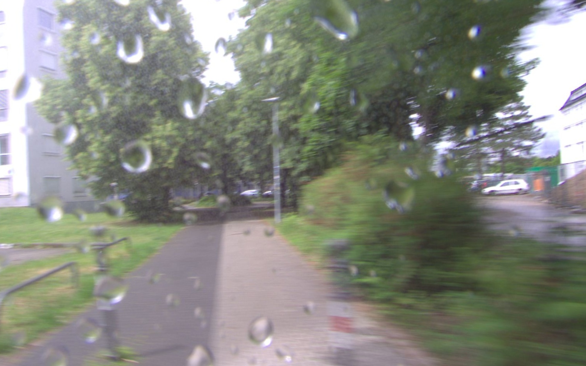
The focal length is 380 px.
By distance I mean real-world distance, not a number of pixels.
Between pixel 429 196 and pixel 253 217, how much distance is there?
48.3ft

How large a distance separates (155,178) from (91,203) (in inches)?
744

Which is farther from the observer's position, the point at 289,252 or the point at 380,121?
the point at 380,121

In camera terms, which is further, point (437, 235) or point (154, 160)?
point (154, 160)

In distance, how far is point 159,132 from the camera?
1452cm

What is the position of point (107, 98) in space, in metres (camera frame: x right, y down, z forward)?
(-7.09, -3.11, 14.12)

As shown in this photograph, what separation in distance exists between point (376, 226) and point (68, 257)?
582 centimetres

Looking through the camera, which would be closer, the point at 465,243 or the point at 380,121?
the point at 465,243

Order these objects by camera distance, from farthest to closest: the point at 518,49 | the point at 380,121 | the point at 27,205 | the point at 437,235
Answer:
the point at 27,205 → the point at 380,121 → the point at 437,235 → the point at 518,49

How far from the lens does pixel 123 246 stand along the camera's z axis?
343 inches

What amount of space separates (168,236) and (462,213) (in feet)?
29.3

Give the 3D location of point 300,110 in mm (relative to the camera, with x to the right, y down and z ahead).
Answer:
(244, -2650, 14656)

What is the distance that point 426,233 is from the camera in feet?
14.3

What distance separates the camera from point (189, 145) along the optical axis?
53.3ft

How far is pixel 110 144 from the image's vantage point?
14.6 meters

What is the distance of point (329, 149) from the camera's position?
1143 centimetres

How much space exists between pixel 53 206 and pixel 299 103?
22.9 meters

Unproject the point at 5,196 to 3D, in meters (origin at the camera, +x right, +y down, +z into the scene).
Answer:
(-21.07, 0.93, 26.42)

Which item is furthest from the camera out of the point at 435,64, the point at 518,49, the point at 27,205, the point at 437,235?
the point at 27,205

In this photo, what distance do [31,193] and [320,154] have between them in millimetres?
24215

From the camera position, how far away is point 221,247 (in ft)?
29.2

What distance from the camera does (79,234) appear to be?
11801mm

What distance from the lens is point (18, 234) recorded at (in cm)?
1203
